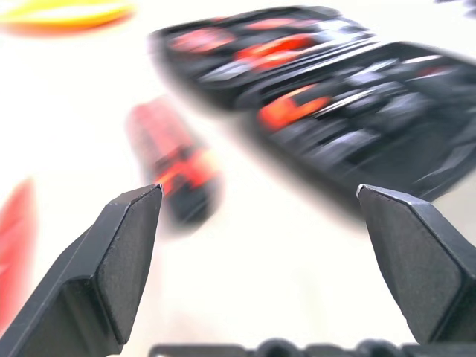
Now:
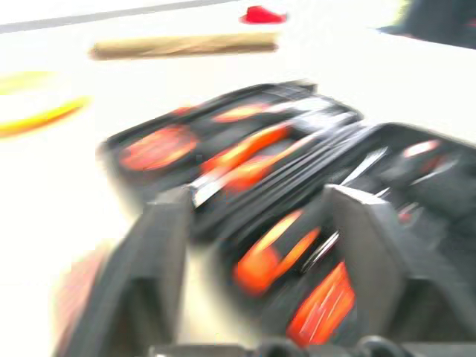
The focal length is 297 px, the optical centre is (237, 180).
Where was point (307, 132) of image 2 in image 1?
[326, 40]
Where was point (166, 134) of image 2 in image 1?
[208, 32]
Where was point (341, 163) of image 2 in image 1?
[355, 63]
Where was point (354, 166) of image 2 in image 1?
[366, 66]
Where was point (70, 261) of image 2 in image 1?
[133, 109]
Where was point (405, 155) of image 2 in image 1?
[411, 61]
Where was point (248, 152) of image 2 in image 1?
[275, 49]
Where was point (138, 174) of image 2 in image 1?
[185, 54]
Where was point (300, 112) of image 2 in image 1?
[320, 30]
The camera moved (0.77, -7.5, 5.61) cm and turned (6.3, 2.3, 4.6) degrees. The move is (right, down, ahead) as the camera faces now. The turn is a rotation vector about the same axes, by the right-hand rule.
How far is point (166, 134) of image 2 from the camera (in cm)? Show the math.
In image 1: (208, 32)
Lens distortion: small
Without the rotation = (208, 32) rotated by (-6.3, -2.3, -4.6) degrees = (187, 73)
Parallax in y = 73 - 134 = -61 px
Pixels from centre = 73 - 180 = -107 px
Depth = (focal length · move down - pixels from centre · move ahead) / parallax = (297 · (-7.5) - (-107) · 5.61) / (-61) = (-2227.5 - (-600.27)) / (-61) = -1627.23 / (-61) = 26.7 cm
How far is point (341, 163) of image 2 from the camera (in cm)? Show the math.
In image 1: (355, 63)
Lens distortion: small
Without the rotation = (355, 63) rotated by (-6.3, -2.3, -4.6) degrees = (329, 93)
Parallax in y = 93 - 163 = -70 px
Pixels from centre = 93 - 180 = -87 px
Depth = (focal length · move down - pixels from centre · move ahead) / parallax = (297 · (-7.5) - (-87) · 5.61) / (-70) = (-2227.5 - (-488.07)) / (-70) = -1739.43 / (-70) = 24.8 cm
